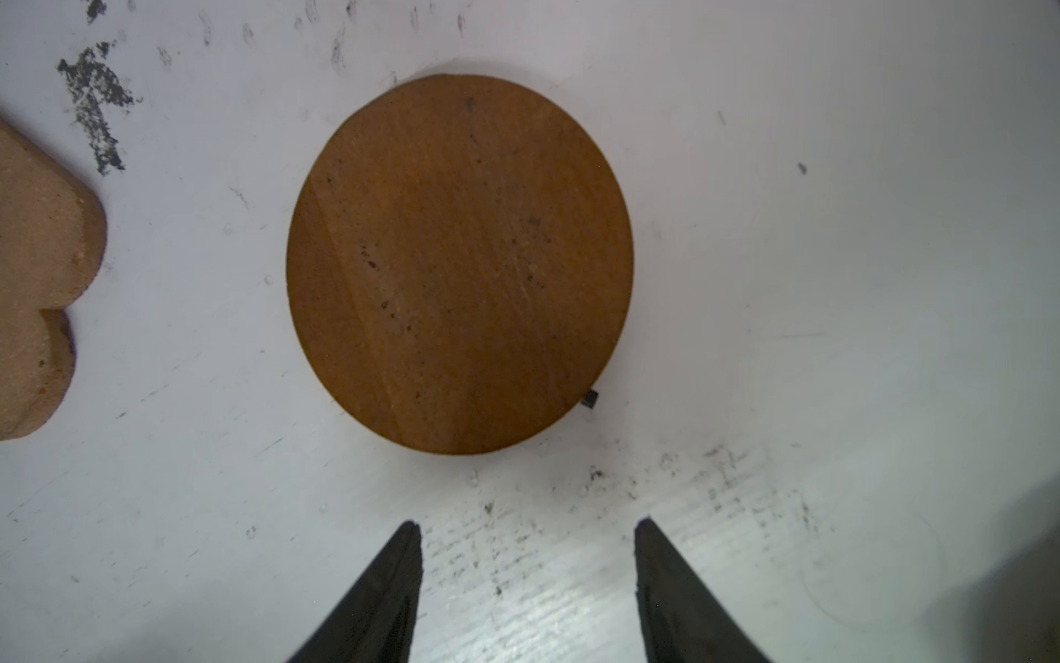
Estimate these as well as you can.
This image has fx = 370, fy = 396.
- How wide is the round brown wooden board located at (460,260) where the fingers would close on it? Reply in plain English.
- Something like 10.9cm.
